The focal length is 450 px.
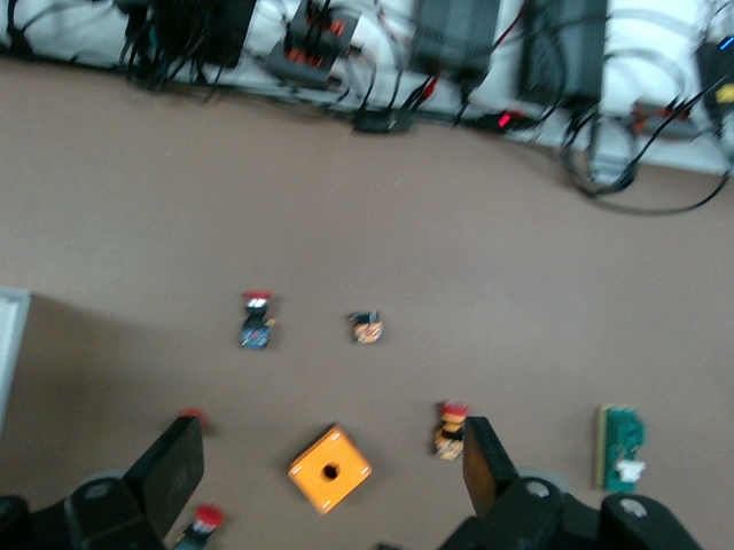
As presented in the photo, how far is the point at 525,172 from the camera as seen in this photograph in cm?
69.6

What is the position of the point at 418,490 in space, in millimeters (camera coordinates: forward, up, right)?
(636, -304, 68)

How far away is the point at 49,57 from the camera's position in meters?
0.65

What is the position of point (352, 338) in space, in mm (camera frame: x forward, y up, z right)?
(649, -86, -26)

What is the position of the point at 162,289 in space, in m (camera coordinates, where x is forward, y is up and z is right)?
(0.632, -0.013, -0.297)

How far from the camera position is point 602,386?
0.68 metres

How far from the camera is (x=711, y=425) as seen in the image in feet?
2.24

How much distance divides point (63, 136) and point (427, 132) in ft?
1.76

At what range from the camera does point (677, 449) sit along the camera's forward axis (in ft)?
2.22

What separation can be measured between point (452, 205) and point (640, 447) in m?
0.47

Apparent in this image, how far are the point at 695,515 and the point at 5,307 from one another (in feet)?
3.37

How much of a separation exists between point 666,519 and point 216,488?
0.63 metres

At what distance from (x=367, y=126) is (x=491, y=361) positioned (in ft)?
1.31

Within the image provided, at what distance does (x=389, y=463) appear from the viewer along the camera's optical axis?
2.089 ft

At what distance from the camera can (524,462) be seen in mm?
654

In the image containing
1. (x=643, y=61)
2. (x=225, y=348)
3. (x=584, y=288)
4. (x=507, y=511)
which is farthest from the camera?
(x=643, y=61)

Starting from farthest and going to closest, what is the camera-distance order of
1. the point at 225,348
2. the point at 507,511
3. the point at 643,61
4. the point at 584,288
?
the point at 643,61 → the point at 584,288 → the point at 225,348 → the point at 507,511

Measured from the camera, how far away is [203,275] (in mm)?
639

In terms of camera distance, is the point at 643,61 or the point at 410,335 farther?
the point at 643,61

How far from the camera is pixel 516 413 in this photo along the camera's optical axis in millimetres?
660

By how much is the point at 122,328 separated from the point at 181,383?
11.5cm
